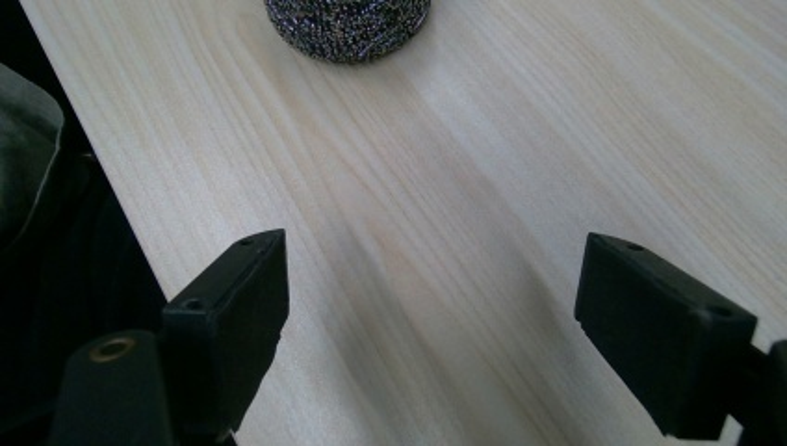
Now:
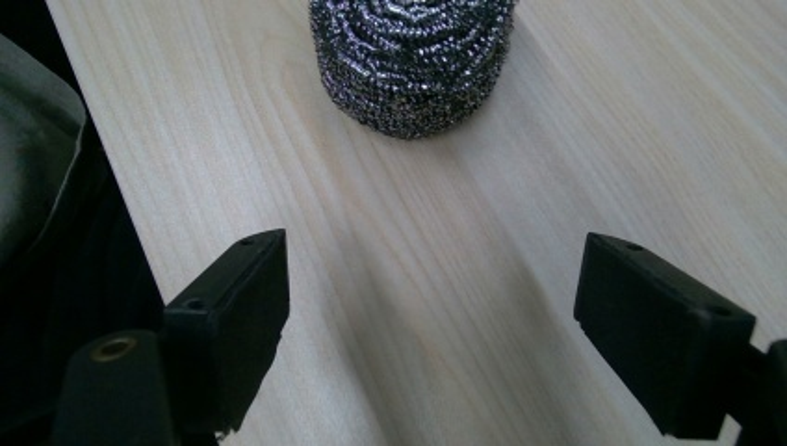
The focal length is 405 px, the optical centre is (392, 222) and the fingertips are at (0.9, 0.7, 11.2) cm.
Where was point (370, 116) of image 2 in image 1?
[314, 40]
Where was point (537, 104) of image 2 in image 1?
[472, 23]
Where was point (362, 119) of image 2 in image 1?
[310, 49]
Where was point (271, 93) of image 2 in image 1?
[227, 43]
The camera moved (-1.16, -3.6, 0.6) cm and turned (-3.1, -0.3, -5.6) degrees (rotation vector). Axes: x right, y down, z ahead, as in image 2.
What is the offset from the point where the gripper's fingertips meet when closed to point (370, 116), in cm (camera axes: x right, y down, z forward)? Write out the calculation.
In image 1: (314, 40)
Lens distortion: small
Without the rotation = (314, 40) rotated by (3.1, 0.3, 5.6) degrees = (334, 6)
Disparity in y = 6 - 116 = -110 px
Pixels from centre = 6 - 222 = -216 px
Depth = (focal length * move down - pixels from centre * move ahead) / disparity = (405 * (-3.6) - (-216) * 0.6) / (-110) = (-1458 - (-129.6)) / (-110) = -1328.4 / (-110) = 12.1 cm
Right of the camera = (x - centre x) * depth / focal length = (370 - 392) * 12.1 / 405 = -0.7 cm
Down from the camera = (y - centre y) * depth / focal length = (116 - 222) * 12.1 / 405 = -3.2 cm
From the fingertips = (right, down, depth) - fingertips = (-0.7, -3.2, 12.1) - (0.9, 0.7, 11.2) = (-1.6, -3.9, 0.9) cm
Would the fingertips close on that exact spot? no
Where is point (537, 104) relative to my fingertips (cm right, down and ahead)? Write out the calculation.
In image 1: (472, 23)
Lens distortion: small
Without the rotation = (472, 23) rotated by (3.1, 0.3, 5.6) degrees = (497, 4)
Disparity in y = 4 - 104 = -100 px
Pixels from centre = 4 - 222 = -218 px
Depth = (focal length * move down - pixels from centre * move ahead) / disparity = (405 * (-3.6) - (-218) * 0.6) / (-100) = (-1458 - (-130.8)) / (-100) = -1327.2 / (-100) = 13.3 cm
Right of the camera = (x - centre x) * depth / focal length = (537 - 392) * 13.3 / 405 = 4.8 cm
Down from the camera = (y - centre y) * depth / focal length = (104 - 222) * 13.3 / 405 = -3.9 cm
From the fingertips = (right, down, depth) - fingertips = (4.8, -3.9, 13.3) - (0.9, 0.7, 11.2) = (3.9, -4.6, 2.1) cm
Would the fingertips close on that exact spot? no
